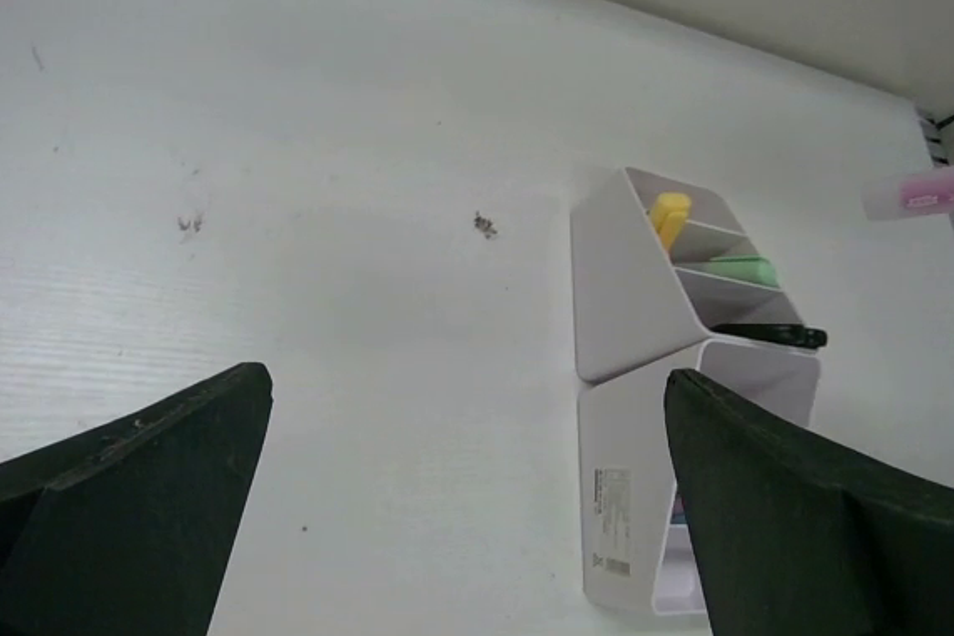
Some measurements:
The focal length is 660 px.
Along the tool's pointing axis, how far past the tip is the yellow highlighter located at (x=670, y=209), in centimeters?
Answer:
22.4 centimeters.
L/R offset to the yellow highlighter located at (x=670, y=209) from the tips, in centimeters?
Answer:
Right 11.8 centimeters.
